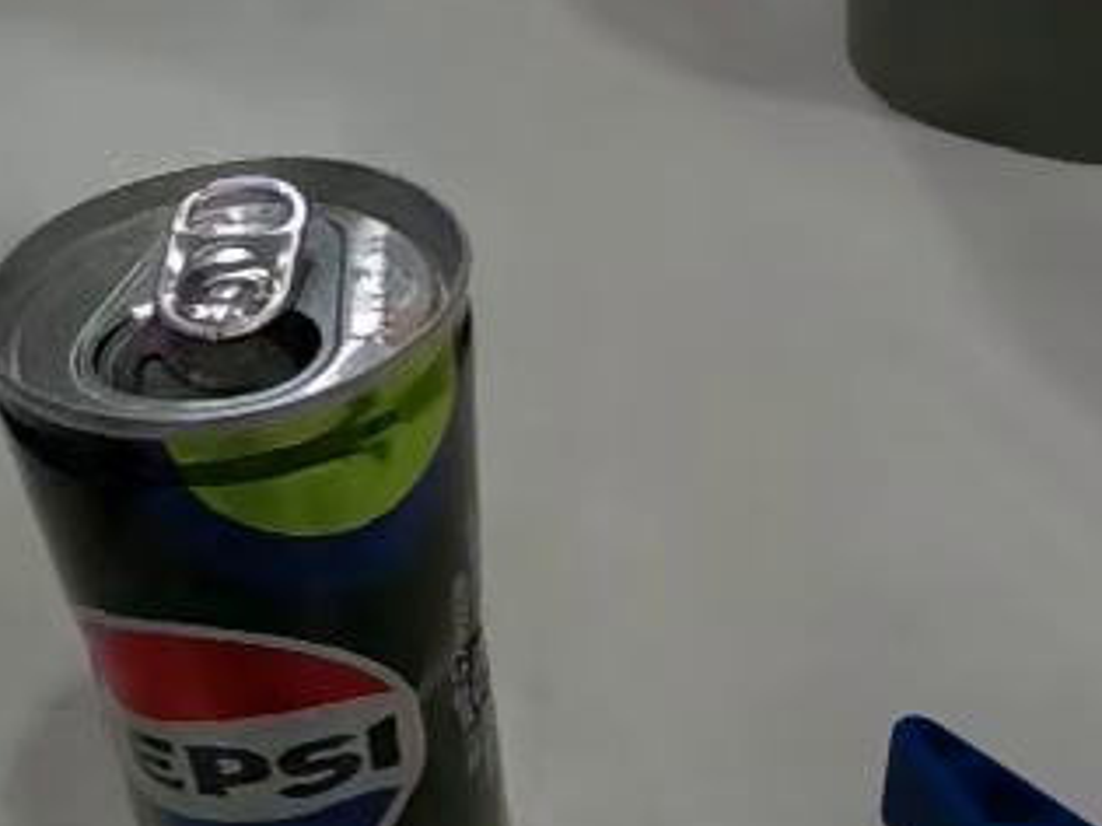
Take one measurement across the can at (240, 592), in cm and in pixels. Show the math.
Actual size ~ 4.3 cm
Opposite edges: (76, 604), (477, 577)
Apparent size = sqrt((477 - 76)**2 + (604 - 577)**2) = 402 px
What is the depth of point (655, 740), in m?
0.215
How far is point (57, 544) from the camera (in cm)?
14.1
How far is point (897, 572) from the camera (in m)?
0.241
